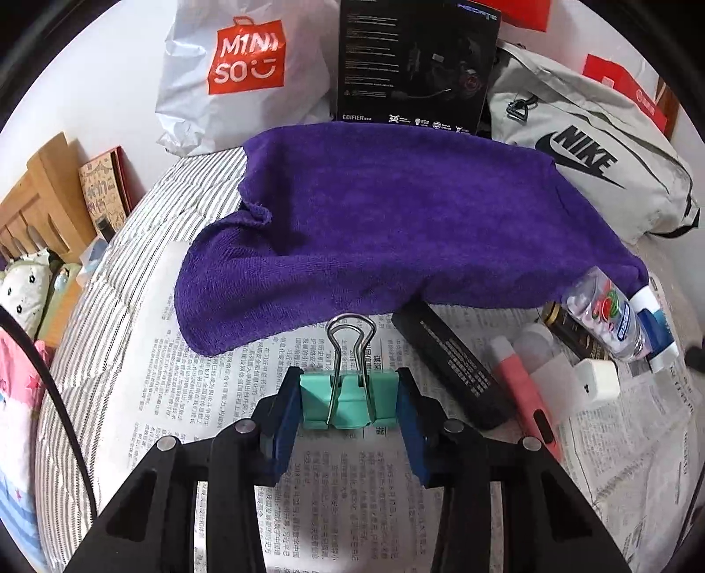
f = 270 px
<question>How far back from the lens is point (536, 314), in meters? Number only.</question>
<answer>0.150</answer>
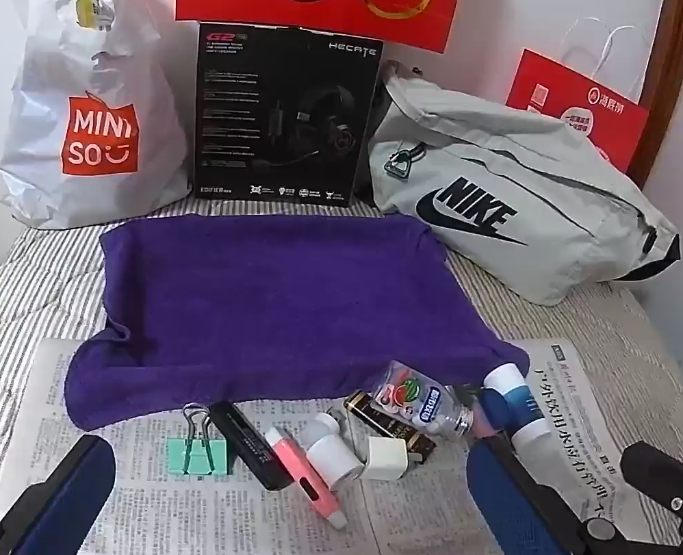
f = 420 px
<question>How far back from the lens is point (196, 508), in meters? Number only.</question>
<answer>0.233</answer>
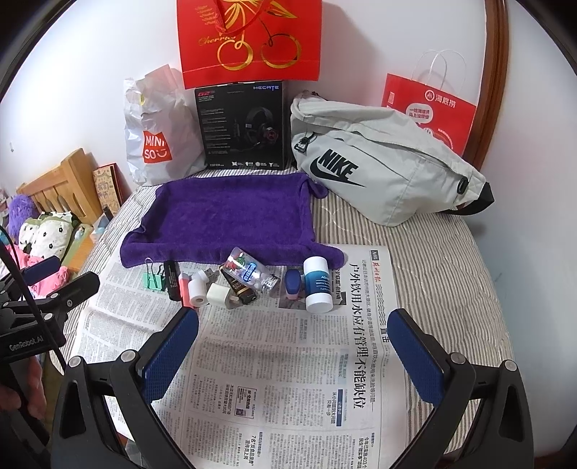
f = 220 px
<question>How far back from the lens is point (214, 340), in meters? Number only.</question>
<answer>0.258</answer>
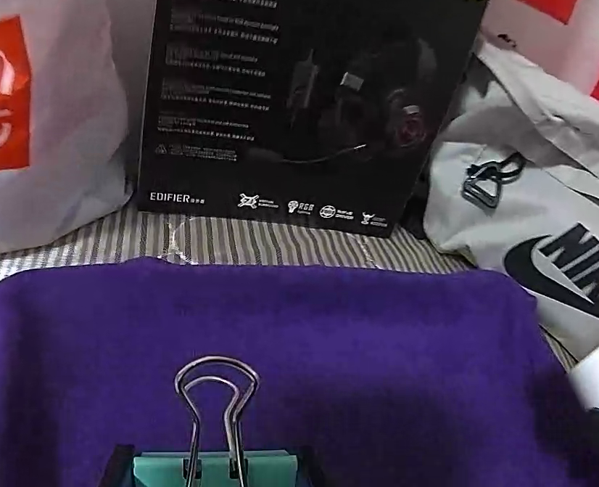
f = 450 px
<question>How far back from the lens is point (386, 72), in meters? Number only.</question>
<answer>0.285</answer>
